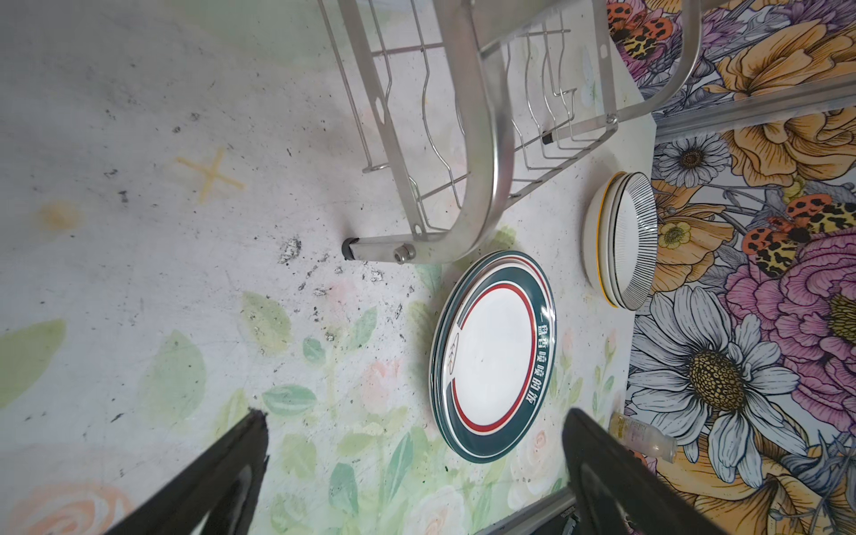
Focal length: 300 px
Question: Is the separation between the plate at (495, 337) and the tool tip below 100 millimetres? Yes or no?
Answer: No

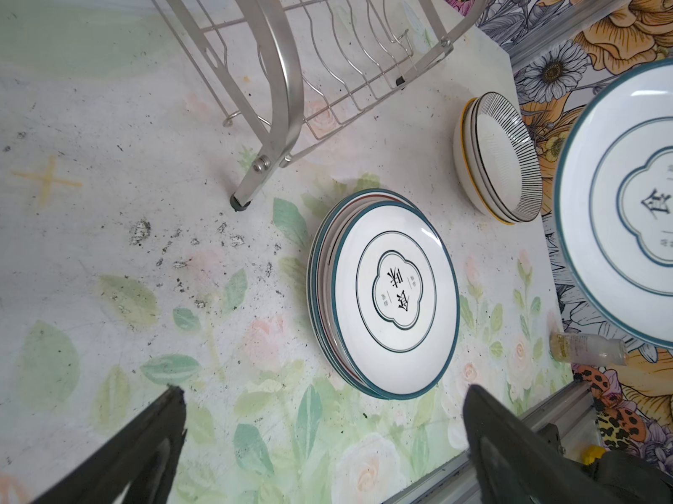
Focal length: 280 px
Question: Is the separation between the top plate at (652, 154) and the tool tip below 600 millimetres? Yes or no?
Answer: Yes

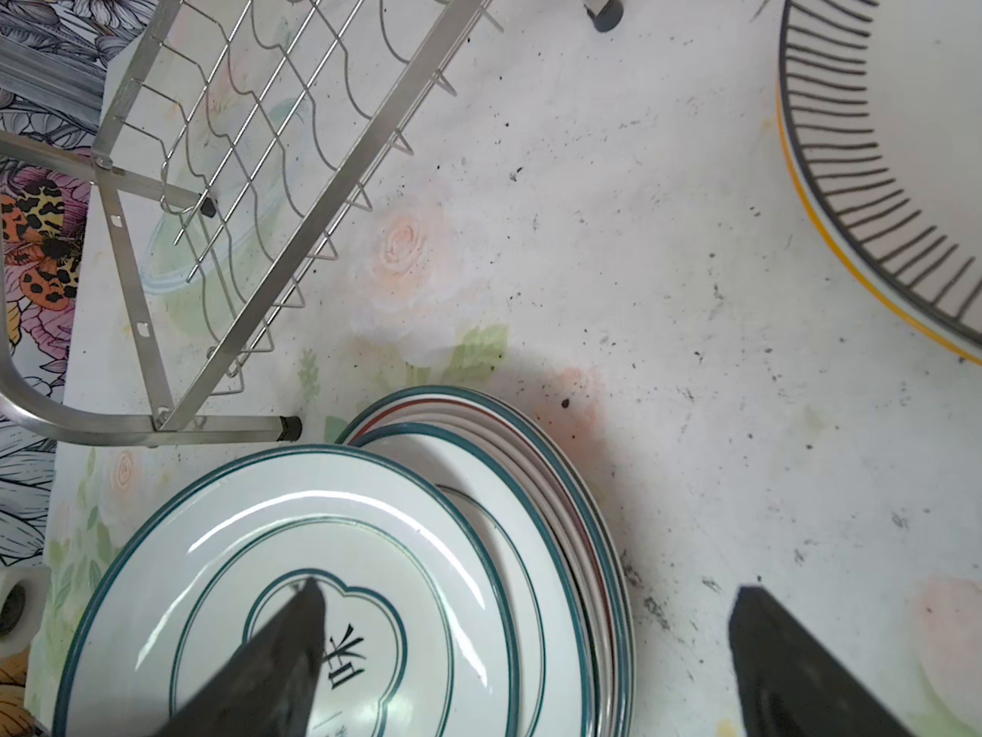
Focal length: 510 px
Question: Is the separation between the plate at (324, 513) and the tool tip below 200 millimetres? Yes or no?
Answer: Yes

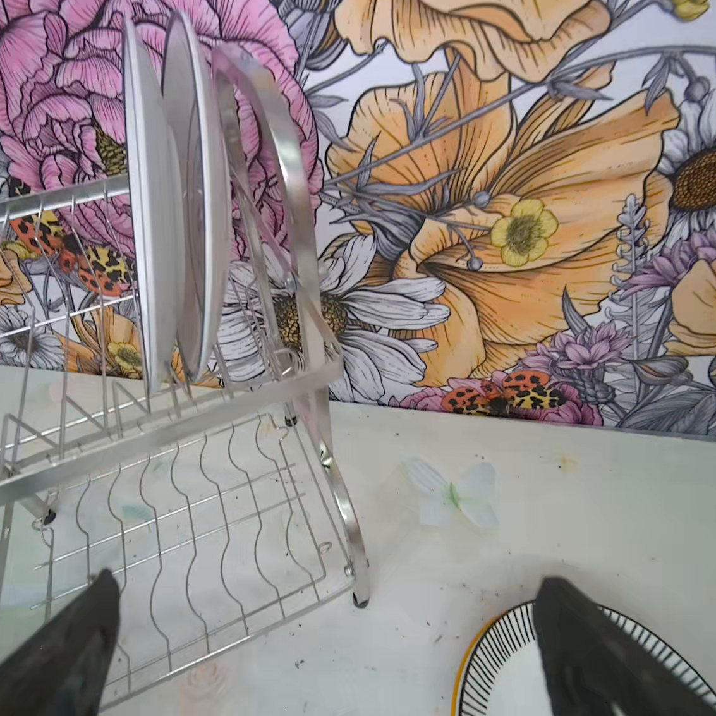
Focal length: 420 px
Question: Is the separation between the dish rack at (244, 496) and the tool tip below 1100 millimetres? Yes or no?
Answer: Yes

